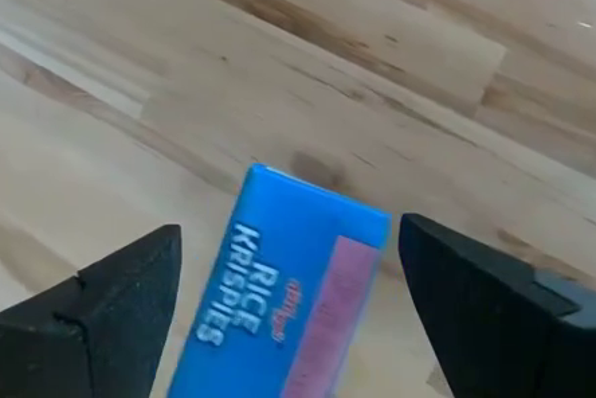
Q: What left/right and up/down correction puts the box @ column 297, row 264 dead ahead of the jaws? I need it in metres. Answer in JSON. Count right and down as positive.
A: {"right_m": 0.002, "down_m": 0.011}
